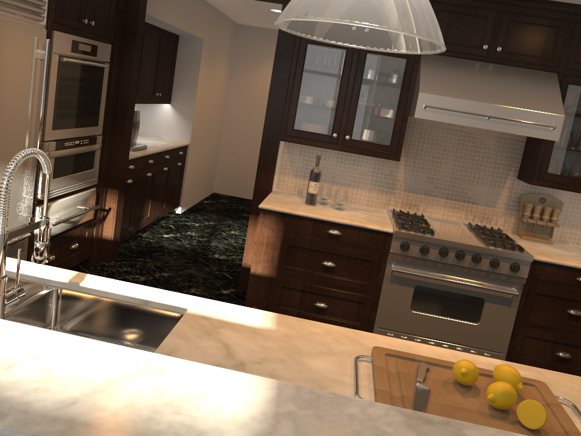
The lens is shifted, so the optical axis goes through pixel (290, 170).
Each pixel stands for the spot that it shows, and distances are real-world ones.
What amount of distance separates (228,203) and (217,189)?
0.62 m

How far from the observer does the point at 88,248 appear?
4127 millimetres

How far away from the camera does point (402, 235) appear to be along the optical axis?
3339 mm

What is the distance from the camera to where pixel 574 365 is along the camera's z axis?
11.2 feet

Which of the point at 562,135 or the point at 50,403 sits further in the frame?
the point at 562,135

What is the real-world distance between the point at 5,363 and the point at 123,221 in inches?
152

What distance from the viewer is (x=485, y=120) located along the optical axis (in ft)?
10.7

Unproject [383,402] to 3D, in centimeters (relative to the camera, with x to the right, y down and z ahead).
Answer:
(25, 61, 133)

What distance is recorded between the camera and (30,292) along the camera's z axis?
1814mm

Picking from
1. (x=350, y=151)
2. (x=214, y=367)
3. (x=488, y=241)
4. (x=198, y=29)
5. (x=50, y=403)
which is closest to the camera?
(x=50, y=403)

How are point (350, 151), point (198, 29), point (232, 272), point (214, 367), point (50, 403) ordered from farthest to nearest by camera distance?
1. point (198, 29)
2. point (232, 272)
3. point (350, 151)
4. point (214, 367)
5. point (50, 403)

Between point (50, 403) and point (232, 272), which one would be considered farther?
point (232, 272)

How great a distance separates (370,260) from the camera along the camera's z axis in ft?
11.4

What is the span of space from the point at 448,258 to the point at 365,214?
679mm

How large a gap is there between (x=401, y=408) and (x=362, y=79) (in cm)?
284

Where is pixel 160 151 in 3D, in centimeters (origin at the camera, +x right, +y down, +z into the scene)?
(-136, -20, 524)

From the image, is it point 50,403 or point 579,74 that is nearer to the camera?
point 50,403

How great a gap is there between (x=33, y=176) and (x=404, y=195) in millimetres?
2666

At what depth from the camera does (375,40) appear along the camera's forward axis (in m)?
1.07

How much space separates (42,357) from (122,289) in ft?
2.62

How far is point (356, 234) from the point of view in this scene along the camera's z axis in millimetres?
3450

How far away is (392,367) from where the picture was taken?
154 cm

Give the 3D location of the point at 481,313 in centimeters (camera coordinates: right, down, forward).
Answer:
(130, 97, 342)
